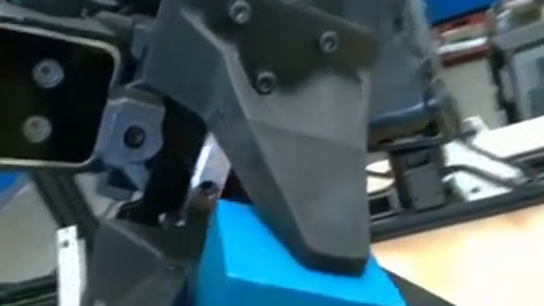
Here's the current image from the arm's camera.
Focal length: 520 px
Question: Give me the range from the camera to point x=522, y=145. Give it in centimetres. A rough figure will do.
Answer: Approximately 61 cm.

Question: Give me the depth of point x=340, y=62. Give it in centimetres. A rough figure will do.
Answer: It's about 14 cm away.

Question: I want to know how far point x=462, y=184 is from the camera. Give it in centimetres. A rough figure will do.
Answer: The camera is 52 cm from point x=462, y=184.

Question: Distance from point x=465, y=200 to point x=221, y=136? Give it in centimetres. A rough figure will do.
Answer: About 44 cm apart.

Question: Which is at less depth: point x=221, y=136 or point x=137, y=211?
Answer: Point x=221, y=136, I think.

